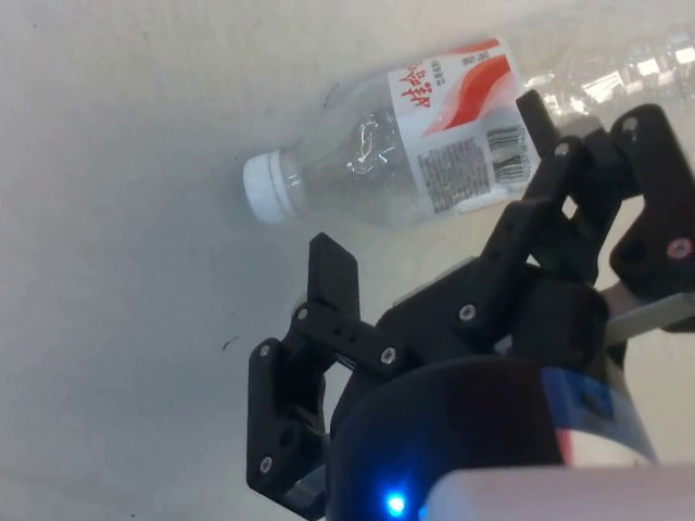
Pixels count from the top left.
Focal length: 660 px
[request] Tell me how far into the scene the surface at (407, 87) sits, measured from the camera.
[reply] Approximately 10.2in.
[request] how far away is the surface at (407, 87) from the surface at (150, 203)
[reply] Approximately 5.9in.
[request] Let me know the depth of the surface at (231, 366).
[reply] Approximately 16.3in.
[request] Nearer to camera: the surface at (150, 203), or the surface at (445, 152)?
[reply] The surface at (445, 152).
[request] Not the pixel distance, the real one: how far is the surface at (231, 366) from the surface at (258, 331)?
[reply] Approximately 1.4in.
